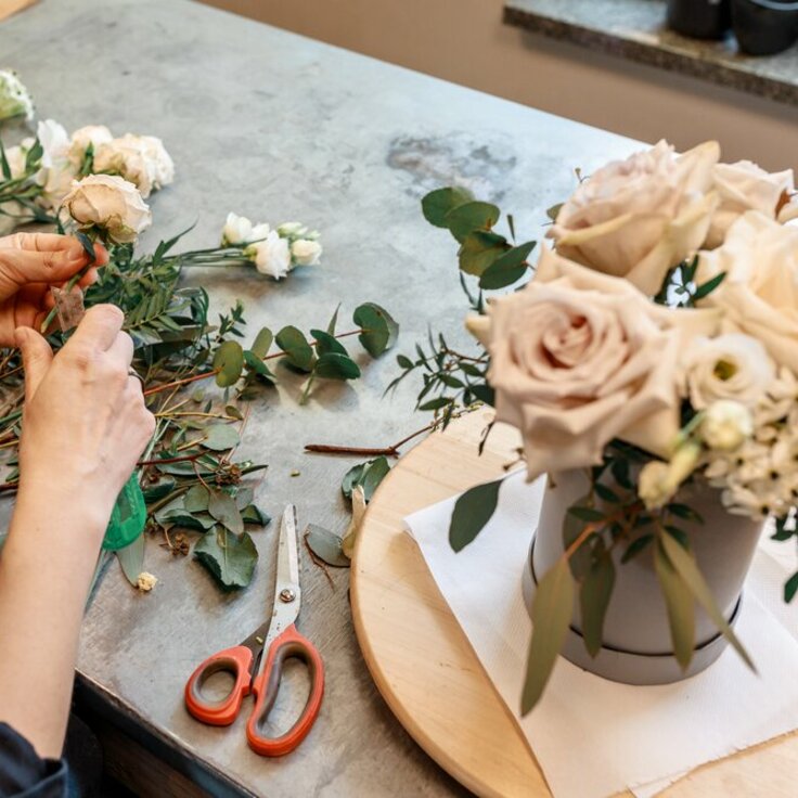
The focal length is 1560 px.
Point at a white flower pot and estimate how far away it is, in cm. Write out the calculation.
Position in the image: (643, 592)
Opposite edges: (524, 583), (741, 590)
Span in the image = sqrt((741 - 524)^2 + (590 - 583)^2) = 217 px
Real span: about 13.9 cm
Depth = focal length * real span / span in the image = 1560 * 13.9 / 217 = 99.9 cm
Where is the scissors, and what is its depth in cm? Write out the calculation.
Position in the image: (268, 665)
Opposite edges: (251, 747), (294, 506)
Span in the image = sqrt((294 - 251)^2 + (747 - 506)^2) = 245 px
Real span: about 17.1 cm
Depth = focal length * real span / span in the image = 1560 * 17.1 / 245 = 108.9 cm
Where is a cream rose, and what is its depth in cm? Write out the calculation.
Position in the image: (582, 370)
Opposite edges: (500, 298), (669, 448)
Span in the image = sqrt((669 - 500)^2 + (448 - 298)^2) = 226 px
Real span: about 12.2 cm
Depth = focal length * real span / span in the image = 1560 * 12.2 / 226 = 84.2 cm
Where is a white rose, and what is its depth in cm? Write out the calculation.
Position in the image: (640, 215)
Opposite edges: (566, 256), (718, 156)
Span in the image = sqrt((718 - 566)^2 + (256 - 156)^2) = 182 px
Real span: about 10.5 cm
Depth = focal length * real span / span in the image = 1560 * 10.5 / 182 = 90.0 cm
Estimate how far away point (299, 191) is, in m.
1.591
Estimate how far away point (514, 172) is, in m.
1.599
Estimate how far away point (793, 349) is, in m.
0.848
